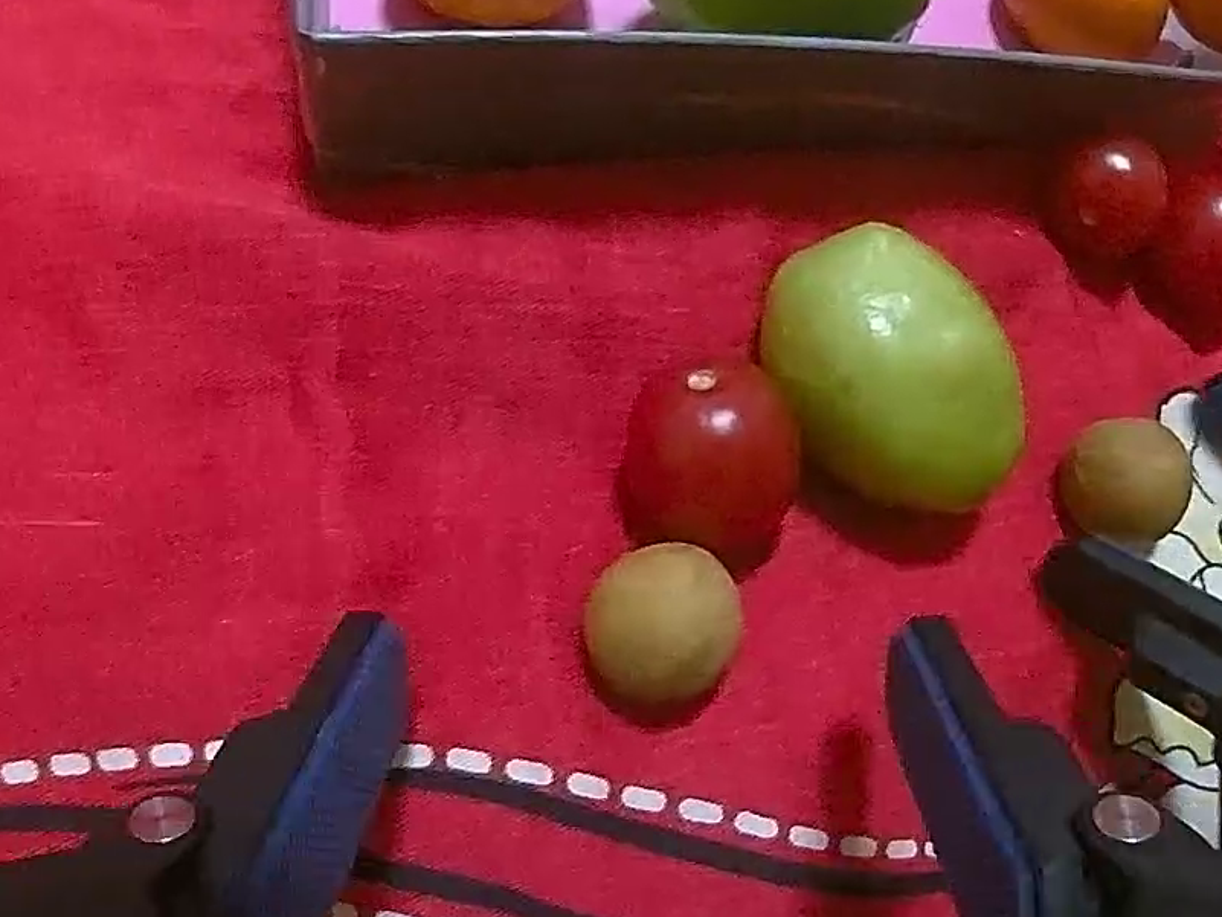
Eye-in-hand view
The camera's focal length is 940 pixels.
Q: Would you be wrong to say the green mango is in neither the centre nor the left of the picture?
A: no
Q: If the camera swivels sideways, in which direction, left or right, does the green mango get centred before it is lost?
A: right
